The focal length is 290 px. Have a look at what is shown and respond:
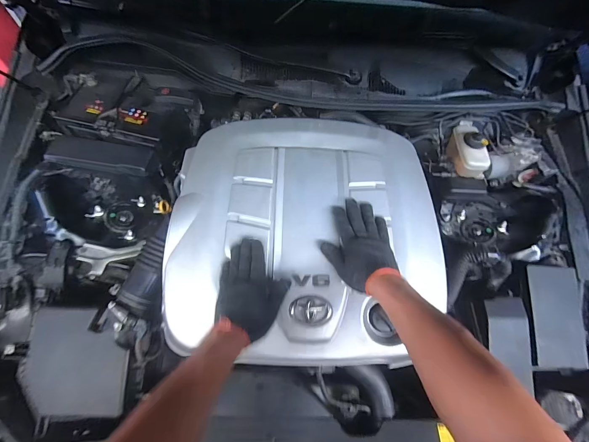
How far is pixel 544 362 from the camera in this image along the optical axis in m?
0.636

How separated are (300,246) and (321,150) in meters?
0.231

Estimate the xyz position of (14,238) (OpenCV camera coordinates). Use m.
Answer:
(-0.632, 0.038, 0.659)

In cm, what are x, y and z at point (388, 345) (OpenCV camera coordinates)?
(18.5, 24.5, 57.5)

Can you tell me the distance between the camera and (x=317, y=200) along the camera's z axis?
2.060 ft

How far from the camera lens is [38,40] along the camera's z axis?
2.350 feet

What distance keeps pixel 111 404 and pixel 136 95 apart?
69.8 centimetres

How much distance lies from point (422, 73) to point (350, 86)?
19.4 cm

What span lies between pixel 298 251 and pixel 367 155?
0.276 m

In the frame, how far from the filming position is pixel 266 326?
1.562 ft

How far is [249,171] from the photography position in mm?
641

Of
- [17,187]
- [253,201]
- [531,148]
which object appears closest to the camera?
[253,201]

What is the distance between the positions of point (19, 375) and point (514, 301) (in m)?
1.047

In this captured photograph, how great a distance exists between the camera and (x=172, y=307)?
56.7 centimetres

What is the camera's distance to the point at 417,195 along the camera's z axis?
2.187 feet

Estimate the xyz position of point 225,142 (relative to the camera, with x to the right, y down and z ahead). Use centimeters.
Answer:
(-15.3, -17.5, 64.7)

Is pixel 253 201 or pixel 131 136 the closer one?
pixel 253 201

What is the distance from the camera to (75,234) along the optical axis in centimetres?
66.5

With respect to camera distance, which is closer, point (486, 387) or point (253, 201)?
point (486, 387)

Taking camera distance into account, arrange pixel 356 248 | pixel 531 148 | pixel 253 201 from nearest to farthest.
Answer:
pixel 356 248, pixel 253 201, pixel 531 148

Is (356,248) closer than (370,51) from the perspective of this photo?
Yes

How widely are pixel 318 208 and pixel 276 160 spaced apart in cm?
14.3

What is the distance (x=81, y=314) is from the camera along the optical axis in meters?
0.588
